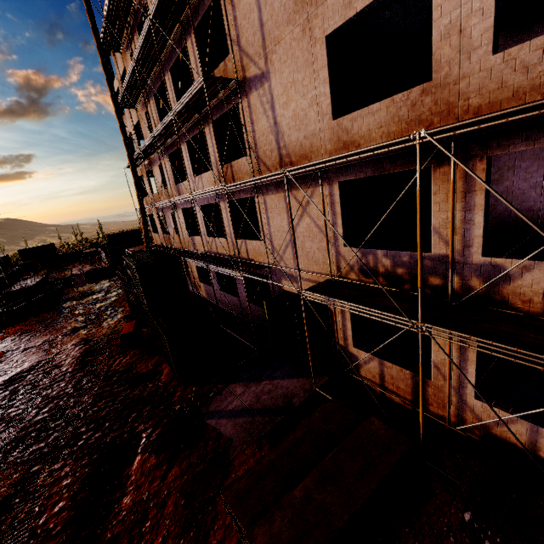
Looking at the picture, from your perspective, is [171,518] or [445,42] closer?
[445,42]

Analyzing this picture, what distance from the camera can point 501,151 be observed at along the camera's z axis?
551 cm

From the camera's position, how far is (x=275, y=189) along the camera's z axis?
1157cm

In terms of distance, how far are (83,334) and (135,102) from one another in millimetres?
18482

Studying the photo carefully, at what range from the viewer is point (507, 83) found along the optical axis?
203 inches

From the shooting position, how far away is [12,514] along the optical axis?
26.0 feet

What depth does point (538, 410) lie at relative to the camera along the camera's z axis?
612cm

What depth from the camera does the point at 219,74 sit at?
488 inches

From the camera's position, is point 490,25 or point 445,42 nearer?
point 490,25

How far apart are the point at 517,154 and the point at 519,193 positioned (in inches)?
62.5

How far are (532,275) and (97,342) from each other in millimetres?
21621

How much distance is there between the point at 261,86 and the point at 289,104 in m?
1.82

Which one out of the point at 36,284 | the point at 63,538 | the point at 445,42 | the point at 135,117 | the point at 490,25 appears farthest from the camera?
the point at 36,284

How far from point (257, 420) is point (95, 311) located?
22.6m

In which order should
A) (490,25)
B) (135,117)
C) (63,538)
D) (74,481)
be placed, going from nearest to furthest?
(490,25), (63,538), (74,481), (135,117)

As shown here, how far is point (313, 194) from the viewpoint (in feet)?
32.6

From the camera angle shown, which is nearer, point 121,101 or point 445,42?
point 445,42

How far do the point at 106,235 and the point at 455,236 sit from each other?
2307 inches

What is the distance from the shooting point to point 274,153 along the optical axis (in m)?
10.9

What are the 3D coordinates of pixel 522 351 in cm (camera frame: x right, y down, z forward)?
(435, 138, 473)

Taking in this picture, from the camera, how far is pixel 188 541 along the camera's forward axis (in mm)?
6637

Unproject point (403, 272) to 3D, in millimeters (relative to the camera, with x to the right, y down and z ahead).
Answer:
(3857, 12, 7988)

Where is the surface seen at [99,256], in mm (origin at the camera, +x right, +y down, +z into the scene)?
(-35062, -3203, 55406)
